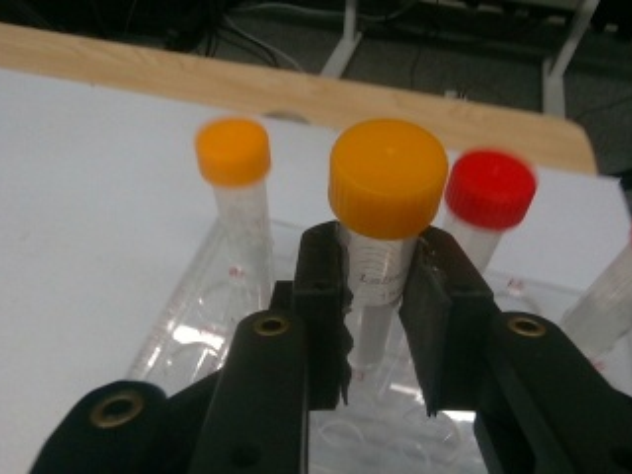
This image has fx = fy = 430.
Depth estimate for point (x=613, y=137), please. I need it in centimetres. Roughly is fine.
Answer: 130
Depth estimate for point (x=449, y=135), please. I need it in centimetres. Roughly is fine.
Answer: 35
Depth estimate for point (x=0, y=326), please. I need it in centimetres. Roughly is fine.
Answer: 22
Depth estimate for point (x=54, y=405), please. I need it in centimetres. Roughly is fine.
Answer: 19
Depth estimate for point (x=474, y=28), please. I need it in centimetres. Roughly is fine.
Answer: 172
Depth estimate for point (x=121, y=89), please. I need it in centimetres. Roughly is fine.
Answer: 38
